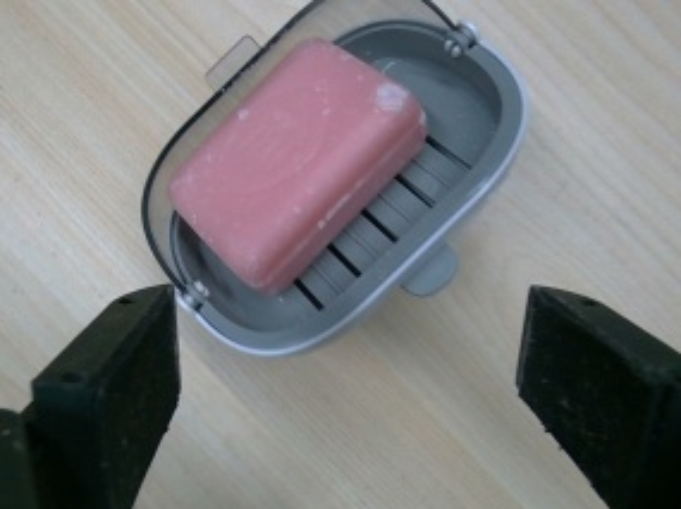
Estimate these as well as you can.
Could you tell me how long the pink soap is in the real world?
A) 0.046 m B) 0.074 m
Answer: B
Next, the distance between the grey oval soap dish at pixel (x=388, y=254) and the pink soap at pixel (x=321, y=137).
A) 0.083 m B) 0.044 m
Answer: B
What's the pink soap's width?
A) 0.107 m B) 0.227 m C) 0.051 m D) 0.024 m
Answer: C
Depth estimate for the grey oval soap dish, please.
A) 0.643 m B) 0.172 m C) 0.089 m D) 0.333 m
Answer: B
